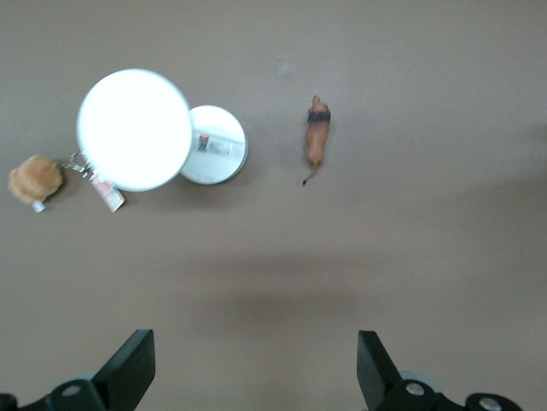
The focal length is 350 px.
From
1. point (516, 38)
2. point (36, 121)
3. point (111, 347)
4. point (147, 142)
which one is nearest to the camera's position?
point (147, 142)

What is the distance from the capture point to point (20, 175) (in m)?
0.55

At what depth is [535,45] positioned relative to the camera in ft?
1.70

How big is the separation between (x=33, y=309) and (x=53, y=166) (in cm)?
26.4

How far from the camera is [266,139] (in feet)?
1.83

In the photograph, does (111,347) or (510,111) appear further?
(111,347)

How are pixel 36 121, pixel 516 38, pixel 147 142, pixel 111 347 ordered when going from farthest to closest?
1. pixel 111 347
2. pixel 36 121
3. pixel 516 38
4. pixel 147 142

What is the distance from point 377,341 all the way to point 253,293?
46.9 cm

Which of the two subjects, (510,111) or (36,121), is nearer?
(510,111)

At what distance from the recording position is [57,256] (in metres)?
0.60

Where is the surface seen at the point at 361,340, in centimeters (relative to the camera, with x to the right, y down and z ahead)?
(3.7, 5.6, 14.2)

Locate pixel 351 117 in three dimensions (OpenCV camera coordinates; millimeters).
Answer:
(124, -140, 547)

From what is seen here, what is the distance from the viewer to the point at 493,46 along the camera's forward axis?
0.52 metres

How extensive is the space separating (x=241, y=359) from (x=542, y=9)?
73.5 centimetres

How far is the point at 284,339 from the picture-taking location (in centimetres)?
59.5

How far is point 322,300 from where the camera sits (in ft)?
1.91

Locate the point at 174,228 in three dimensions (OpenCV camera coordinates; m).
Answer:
(-0.167, 0.039, 0.583)

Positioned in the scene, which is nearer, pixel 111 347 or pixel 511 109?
pixel 511 109

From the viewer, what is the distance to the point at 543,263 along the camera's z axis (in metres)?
0.56

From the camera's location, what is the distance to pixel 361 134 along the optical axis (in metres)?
0.55

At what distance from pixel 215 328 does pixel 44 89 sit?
0.49m

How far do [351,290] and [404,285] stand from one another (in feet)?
0.29

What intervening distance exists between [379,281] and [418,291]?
0.07 m
